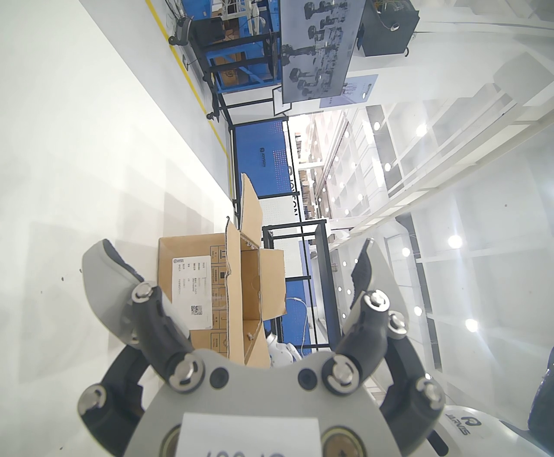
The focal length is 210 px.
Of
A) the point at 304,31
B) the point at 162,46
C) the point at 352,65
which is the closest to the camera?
the point at 162,46

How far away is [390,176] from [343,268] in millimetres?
2644

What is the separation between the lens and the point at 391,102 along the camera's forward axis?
353.5 cm

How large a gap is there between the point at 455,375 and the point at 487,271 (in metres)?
2.186

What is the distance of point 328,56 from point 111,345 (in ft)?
10.166

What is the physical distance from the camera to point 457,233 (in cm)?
388.6

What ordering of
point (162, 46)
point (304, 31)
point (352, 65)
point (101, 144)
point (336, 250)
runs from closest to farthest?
point (101, 144)
point (162, 46)
point (304, 31)
point (352, 65)
point (336, 250)

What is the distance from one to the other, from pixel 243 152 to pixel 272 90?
1.085 metres

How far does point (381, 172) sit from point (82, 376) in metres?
5.818

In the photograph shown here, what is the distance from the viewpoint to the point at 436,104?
373.7 centimetres

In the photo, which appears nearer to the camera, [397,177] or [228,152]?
[228,152]

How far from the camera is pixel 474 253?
11.806 feet

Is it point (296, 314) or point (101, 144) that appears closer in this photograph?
point (101, 144)

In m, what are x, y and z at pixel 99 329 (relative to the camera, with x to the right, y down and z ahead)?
(-0.210, 0.124, 0.251)

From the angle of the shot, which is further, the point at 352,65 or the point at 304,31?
the point at 352,65

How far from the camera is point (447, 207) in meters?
4.055

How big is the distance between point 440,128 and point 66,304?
18.385 feet

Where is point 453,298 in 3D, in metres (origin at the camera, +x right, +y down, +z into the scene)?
(3.744, 1.320, 3.901)

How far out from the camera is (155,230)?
1.278 ft

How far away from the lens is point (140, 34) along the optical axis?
1337 mm

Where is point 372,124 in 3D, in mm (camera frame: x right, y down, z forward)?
(2474, -2483, 4662)

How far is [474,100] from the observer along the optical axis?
3.323m

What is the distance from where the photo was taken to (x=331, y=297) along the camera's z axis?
1.179 m
